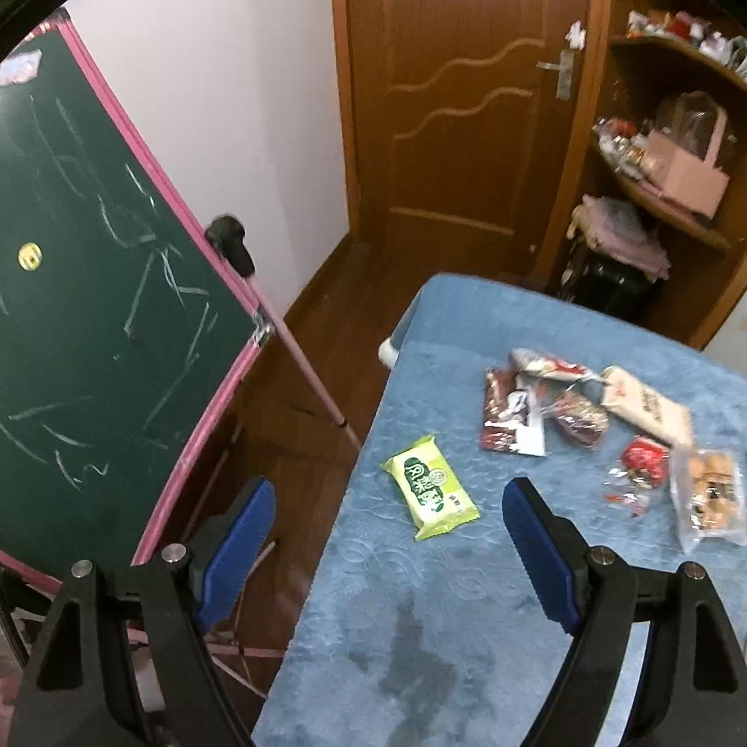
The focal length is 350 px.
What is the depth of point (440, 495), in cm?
23.8
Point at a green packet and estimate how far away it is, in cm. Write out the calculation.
Position in the image: (430, 493)
Edge pixels: (404, 499), (456, 475)
Span in the image = √((456 - 404)² + (499 - 475)²) = 57 px
Physical span ≈ 4.1 cm
Depth = focal length × physical span / span in the image = 350 × 4.1 / 57 = 25.2 cm
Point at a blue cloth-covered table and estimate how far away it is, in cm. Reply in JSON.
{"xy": [444, 620], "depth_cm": 20.0}
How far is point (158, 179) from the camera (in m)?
0.330
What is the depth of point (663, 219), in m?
0.539
